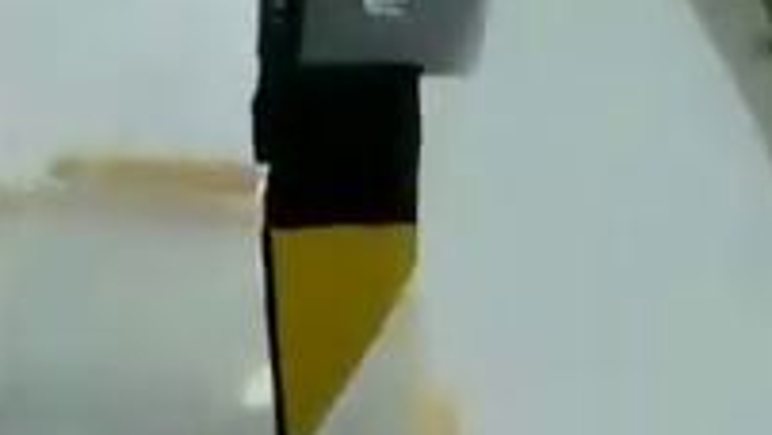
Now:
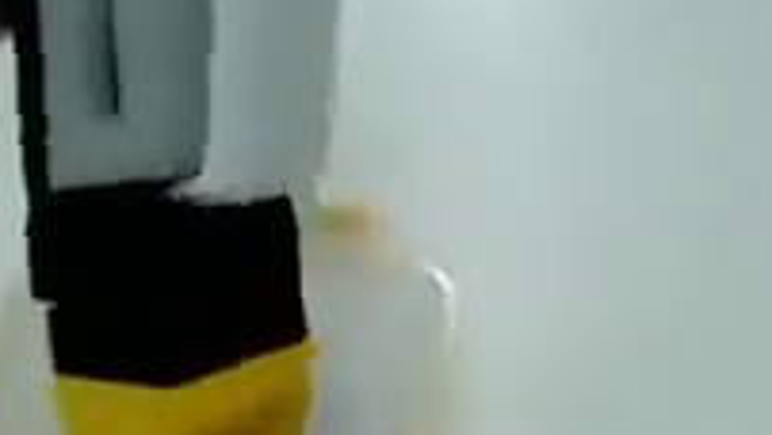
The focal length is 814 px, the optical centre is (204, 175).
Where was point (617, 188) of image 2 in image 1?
[539, 185]
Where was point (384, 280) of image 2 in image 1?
hidden
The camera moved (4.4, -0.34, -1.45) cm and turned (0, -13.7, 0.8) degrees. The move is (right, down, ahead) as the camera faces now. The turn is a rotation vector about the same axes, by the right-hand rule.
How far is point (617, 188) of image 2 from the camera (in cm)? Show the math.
In image 1: (539, 185)
Lens distortion: too large to triangulate
Estimated depth: about 26.7 cm
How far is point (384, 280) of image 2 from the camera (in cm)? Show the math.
In image 1: hidden, so can't triangulate
Estimated depth: about 26.2 cm
